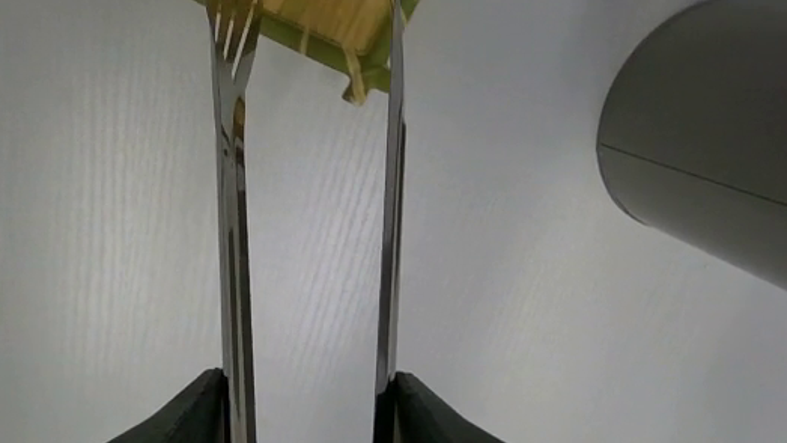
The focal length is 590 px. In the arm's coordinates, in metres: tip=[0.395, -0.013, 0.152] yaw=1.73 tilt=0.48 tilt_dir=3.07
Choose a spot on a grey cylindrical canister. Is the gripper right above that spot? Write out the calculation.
Grey cylindrical canister: pixel (700, 115)
Spot straight below the gripper: (280, 237)
Error right in the picture ≈ 0.152 m
Error up in the picture ≈ 0.061 m
Picture right, in the arm's axes = (cos(yaw), sin(yaw)) = (cos(1.73), sin(1.73)) = (-0.159, 0.987)
Picture up, in the arm's axes = (-sin(yaw), cos(yaw)) = (-0.987, -0.159)
Move = error right × picture right + error up × picture up = 0.152 × (-0.159, 0.987) + 0.061 × (-0.987, -0.159) = (-0.084, 0.140) m
Goal = tip + move = (0.395, -0.013) + (-0.084, 0.140) = (0.311, 0.127) m
Distance to move = √((-0.084)² + 0.140²) = 0.163 m
Lined up (within 0.02 m)? 0.163 ≥ 0.02, so no
